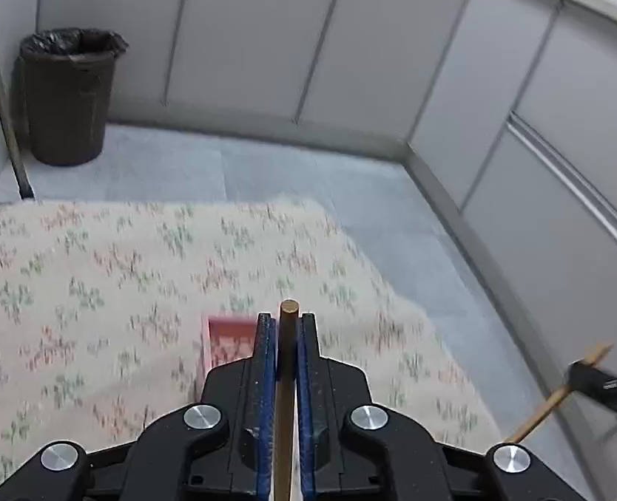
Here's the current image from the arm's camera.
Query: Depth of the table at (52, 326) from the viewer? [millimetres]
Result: ~416 millimetres
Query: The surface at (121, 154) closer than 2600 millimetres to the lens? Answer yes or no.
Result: yes
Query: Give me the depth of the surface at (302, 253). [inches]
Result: ~24.4 inches
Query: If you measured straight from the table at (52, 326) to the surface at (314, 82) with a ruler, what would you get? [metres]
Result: ~1.094 metres
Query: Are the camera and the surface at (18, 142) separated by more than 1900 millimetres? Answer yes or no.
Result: no
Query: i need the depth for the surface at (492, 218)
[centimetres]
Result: ~112.1 centimetres
